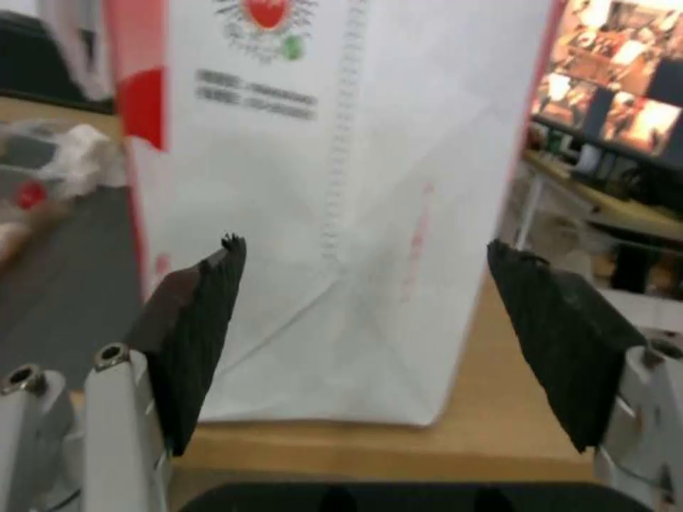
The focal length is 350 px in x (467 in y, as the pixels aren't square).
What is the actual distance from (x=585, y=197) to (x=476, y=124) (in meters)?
1.117

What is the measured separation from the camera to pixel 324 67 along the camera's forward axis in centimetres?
17.9

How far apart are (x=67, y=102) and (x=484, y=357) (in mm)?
755

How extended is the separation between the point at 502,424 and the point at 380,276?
181mm

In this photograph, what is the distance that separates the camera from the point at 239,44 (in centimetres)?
17.2

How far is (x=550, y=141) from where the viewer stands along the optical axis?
1263 millimetres

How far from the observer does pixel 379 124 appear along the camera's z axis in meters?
0.189

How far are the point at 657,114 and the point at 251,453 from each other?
132.8 centimetres

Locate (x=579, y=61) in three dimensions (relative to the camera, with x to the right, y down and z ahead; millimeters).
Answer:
(764, -473, 1119)

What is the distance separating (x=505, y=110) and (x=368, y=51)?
3.24 inches

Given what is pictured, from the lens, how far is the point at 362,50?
0.180 metres

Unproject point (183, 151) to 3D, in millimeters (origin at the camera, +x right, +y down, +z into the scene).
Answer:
(-85, -41, 183)

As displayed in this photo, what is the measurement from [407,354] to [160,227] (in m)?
0.162

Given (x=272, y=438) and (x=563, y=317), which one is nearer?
(x=563, y=317)

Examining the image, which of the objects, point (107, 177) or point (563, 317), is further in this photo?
point (107, 177)

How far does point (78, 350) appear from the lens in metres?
0.267

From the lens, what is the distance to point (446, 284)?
22.3 centimetres

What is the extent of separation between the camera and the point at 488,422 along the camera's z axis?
0.988 feet

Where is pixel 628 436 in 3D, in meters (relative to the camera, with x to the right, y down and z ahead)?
(0.068, 0.032, 0.082)

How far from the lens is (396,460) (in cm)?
25.3

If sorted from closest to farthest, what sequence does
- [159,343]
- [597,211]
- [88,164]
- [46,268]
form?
1. [159,343]
2. [46,268]
3. [88,164]
4. [597,211]

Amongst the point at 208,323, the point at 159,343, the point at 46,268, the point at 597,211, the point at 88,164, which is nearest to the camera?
the point at 159,343

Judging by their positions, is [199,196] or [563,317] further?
[199,196]
